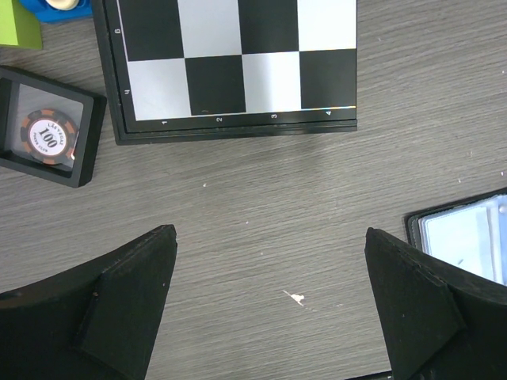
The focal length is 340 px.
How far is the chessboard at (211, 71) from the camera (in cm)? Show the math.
Actual size ~ 15.8 cm
Edge pixels: (104, 71), (356, 71)
Size in pixels = 356 - 104 = 252 px
Depth = focal length * actual size / size in pixels = 340 * 15.8 / 252 = 21.3 cm
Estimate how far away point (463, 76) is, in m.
0.25
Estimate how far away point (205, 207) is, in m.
0.28
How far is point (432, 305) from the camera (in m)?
0.09
